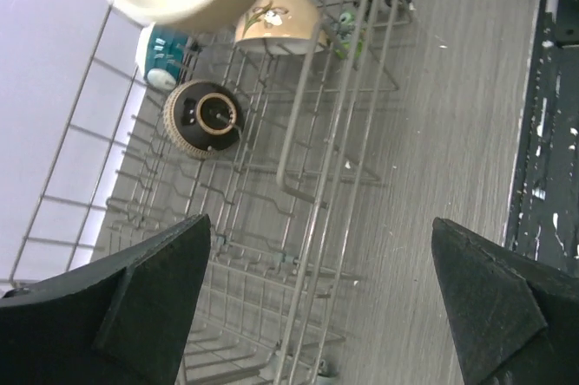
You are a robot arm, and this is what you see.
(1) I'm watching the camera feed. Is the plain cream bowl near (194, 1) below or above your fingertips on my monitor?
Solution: Above.
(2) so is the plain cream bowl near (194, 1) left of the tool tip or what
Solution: Yes.
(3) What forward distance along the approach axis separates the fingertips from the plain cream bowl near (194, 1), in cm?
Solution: 13.6
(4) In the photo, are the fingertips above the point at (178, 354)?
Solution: Yes.
